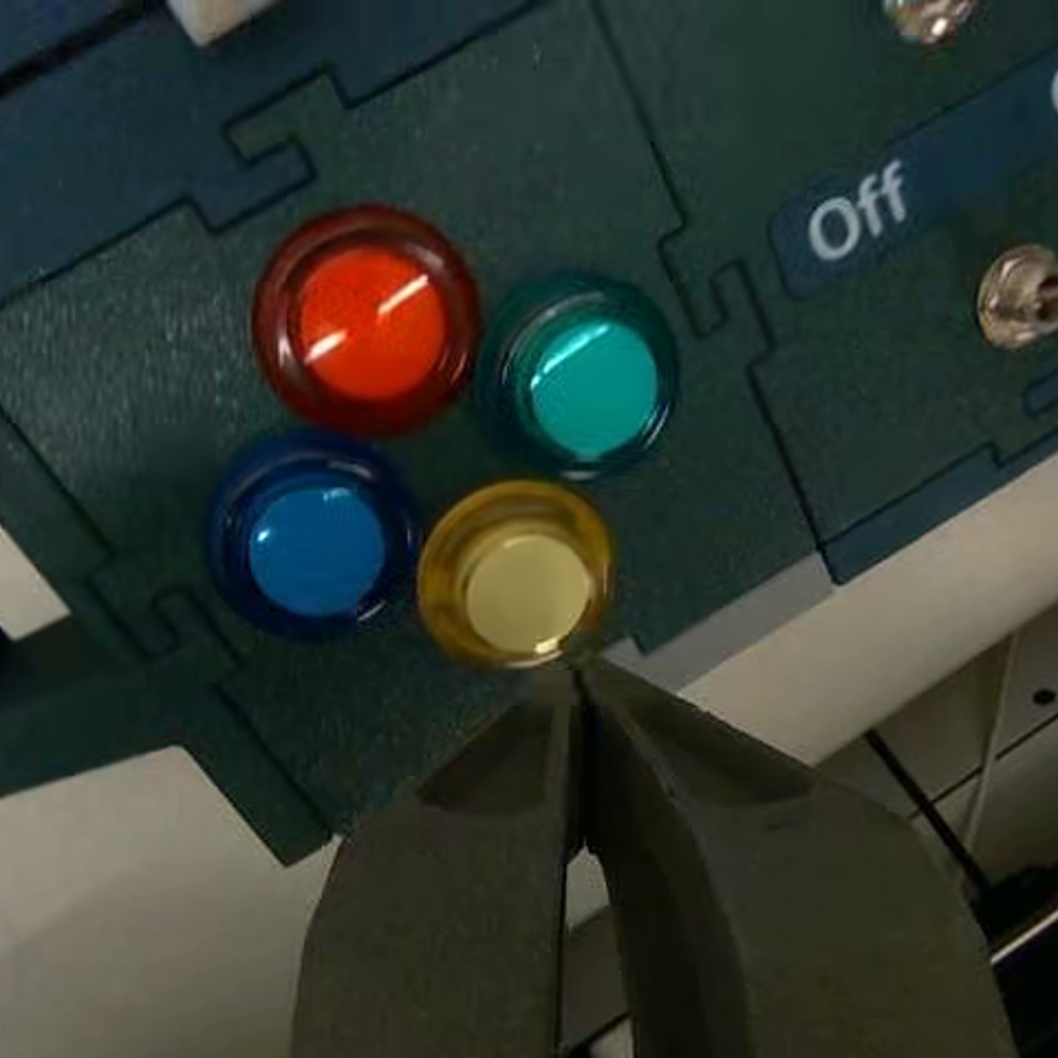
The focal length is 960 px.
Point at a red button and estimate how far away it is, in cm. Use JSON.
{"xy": [366, 322], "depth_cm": 13.5}
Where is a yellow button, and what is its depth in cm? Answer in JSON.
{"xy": [516, 578], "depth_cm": 15.3}
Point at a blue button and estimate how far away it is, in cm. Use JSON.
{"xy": [316, 536], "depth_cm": 14.3}
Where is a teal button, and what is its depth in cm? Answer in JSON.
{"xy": [580, 378], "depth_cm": 14.4}
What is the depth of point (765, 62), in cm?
14.4
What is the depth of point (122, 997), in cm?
27.0
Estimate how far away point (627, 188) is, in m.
0.145
